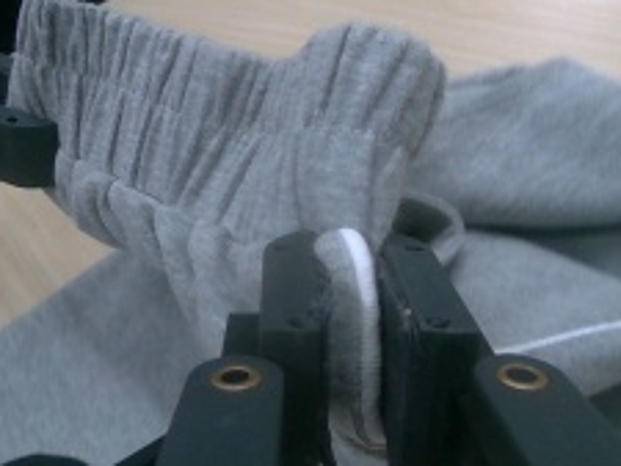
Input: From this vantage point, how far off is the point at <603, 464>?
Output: ~0.055 m
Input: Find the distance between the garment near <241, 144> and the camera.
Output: ~0.158 m
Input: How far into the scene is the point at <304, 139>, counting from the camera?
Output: ~0.130 m
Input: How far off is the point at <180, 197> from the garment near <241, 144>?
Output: ~0.022 m
